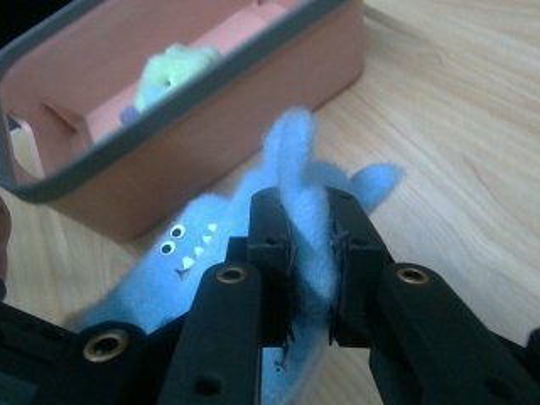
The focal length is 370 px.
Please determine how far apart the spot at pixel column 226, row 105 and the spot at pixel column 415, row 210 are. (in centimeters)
13.1 centimeters
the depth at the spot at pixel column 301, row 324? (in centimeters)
8.2 centimeters
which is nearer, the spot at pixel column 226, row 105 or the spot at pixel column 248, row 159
The spot at pixel column 226, row 105
